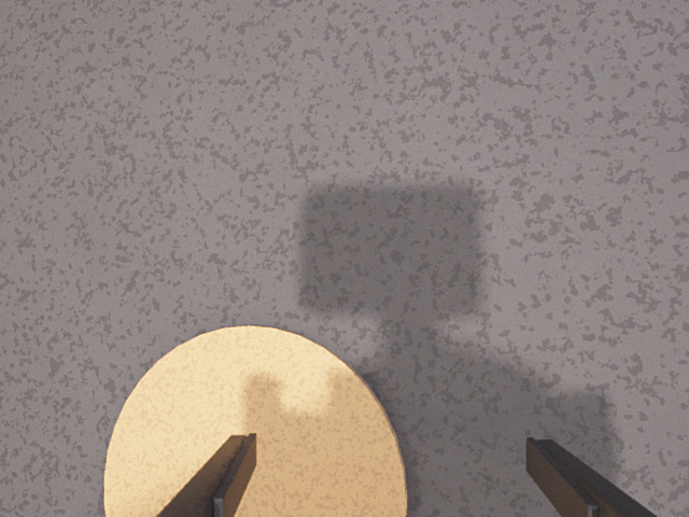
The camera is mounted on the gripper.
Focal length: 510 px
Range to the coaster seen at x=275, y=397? 16.3 centimeters
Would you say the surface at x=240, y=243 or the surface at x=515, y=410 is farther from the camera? the surface at x=240, y=243
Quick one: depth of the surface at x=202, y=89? 18.9 centimeters
